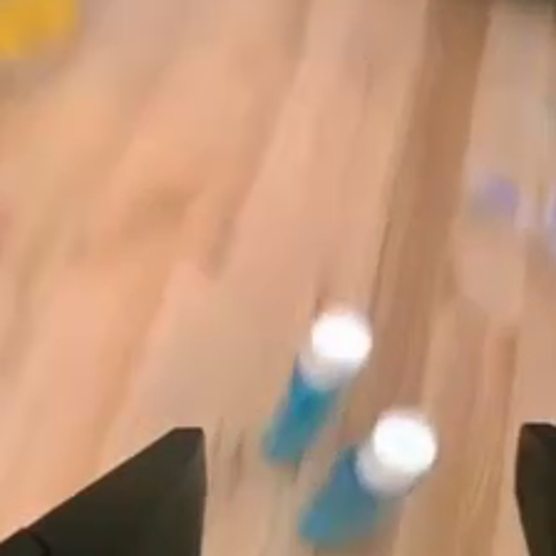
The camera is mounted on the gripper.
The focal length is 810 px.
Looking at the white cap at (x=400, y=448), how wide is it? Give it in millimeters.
21

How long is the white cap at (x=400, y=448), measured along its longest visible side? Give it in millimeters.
31

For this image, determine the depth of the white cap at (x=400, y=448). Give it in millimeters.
267

